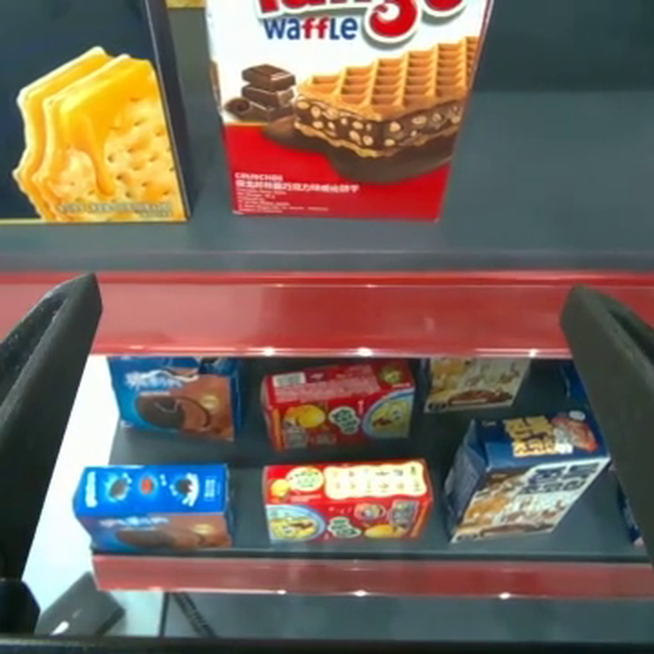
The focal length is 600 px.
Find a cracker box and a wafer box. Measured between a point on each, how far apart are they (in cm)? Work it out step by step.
Cracker box: at (333, 500), depth ≈ 47.4 cm
Wafer box: at (342, 73), depth ≈ 20.5 cm
Gap in the image plane ≈ 22.3 cm
Depth gap = 47.4 - 20.5 = 26.9 cm
Straight-line distance = sqrt(gap in the image plane^2 + depth gap^2) = sqrt(22.3^2 + 26.9^2) = 34.9 cm
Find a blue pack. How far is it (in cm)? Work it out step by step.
Location: (148, 507)
Edge pixels: (75, 508), (227, 508)
Size in pixels = 227 - 75 = 152 px
Actual size ≈ 12.6 cm
Distance = focal length * actual size / size in pixels = 600 * 12.6 / 152 = 49.7 cm
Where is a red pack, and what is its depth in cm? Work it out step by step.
Location: (333, 406)
Edge pixels: (266, 411), (413, 398)
Size in pixels = sqrt((413 - 266)^2 + (411 - 398)^2) = 148 px
Actual size ≈ 13.4 cm
Distance = focal length * actual size / size in pixels = 600 * 13.4 / 148 = 54.3 cm
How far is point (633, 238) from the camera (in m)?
0.23
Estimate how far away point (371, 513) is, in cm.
48.8
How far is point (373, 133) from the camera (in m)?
0.22
